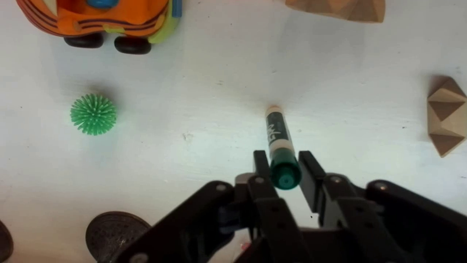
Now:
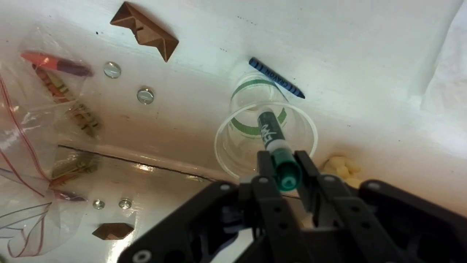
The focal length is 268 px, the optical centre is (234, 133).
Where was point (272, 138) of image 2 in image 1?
moved
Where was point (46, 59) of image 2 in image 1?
hidden
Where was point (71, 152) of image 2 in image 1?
out of view
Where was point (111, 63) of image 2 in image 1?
hidden
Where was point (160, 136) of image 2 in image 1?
out of view
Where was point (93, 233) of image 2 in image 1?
out of view
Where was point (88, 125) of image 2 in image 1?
out of view
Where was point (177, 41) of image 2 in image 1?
hidden
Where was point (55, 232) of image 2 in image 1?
out of view
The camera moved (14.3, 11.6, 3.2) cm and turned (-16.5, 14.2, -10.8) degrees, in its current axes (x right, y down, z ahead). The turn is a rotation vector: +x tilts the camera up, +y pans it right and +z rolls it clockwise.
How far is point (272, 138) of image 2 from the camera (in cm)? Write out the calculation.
In image 1: it moved, so can't triangulate
Estimated depth: about 18.2 cm
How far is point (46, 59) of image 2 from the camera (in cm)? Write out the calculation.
In image 1: hidden, so can't triangulate
Estimated depth: about 29.1 cm
